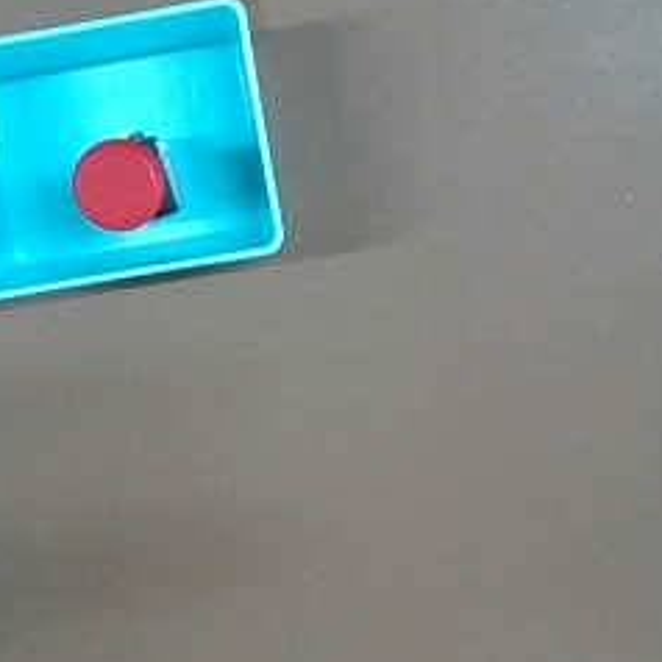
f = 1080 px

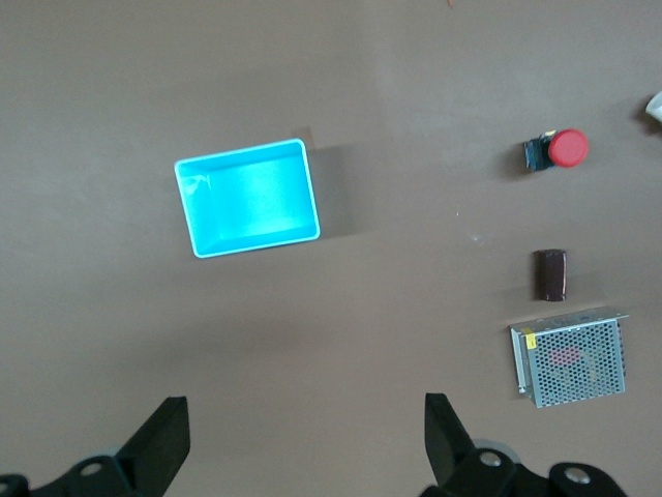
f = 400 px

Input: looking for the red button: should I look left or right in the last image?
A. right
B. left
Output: A
